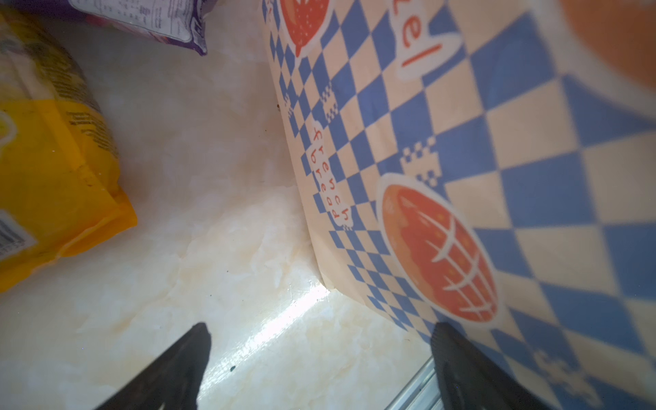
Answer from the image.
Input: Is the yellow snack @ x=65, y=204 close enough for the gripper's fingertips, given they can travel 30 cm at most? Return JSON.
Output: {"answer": true}
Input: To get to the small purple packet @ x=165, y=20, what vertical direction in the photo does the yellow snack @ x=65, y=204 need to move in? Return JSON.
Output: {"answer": "up"}
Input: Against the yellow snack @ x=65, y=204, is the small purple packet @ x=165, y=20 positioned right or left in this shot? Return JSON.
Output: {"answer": "right"}
